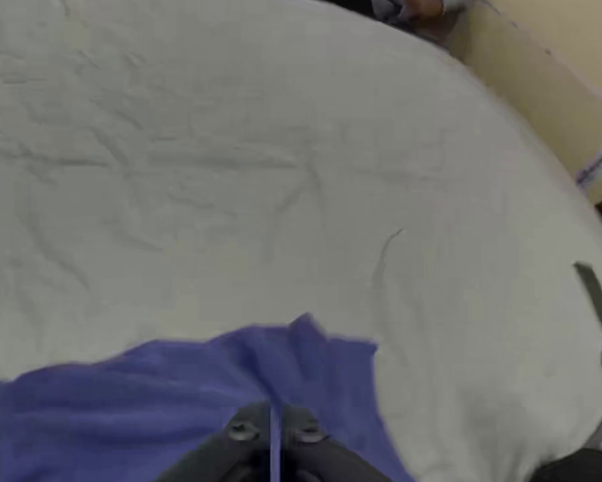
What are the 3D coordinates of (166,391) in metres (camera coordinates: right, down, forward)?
(-0.082, 0.093, 0.213)

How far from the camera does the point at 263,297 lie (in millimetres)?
307

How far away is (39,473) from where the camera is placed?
0.153 meters

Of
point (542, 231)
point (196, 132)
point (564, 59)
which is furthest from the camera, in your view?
point (564, 59)

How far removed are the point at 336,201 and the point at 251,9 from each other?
0.552 m

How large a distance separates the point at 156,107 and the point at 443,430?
1.451 ft

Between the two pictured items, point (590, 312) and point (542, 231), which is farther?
point (542, 231)

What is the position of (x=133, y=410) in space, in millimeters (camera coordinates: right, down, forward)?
(-98, 101, 197)

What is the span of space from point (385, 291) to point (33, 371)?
0.307m

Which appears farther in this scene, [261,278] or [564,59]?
[564,59]

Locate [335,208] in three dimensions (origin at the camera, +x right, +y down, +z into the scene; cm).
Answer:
(3.8, -3.5, 41.1)

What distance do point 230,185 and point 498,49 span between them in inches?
62.85

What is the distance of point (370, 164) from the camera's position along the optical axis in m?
0.496

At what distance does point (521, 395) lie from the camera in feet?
1.169

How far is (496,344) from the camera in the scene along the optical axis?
38.7cm

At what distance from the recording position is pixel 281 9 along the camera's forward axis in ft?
2.578

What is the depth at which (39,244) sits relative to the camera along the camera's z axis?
0.248 meters

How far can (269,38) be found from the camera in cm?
63.4

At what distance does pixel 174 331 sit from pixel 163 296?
0.029m

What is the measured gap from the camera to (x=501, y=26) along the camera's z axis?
136.5cm

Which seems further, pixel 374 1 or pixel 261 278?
pixel 374 1

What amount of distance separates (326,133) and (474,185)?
284 mm

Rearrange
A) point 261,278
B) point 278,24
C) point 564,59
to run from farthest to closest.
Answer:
point 564,59 > point 278,24 > point 261,278
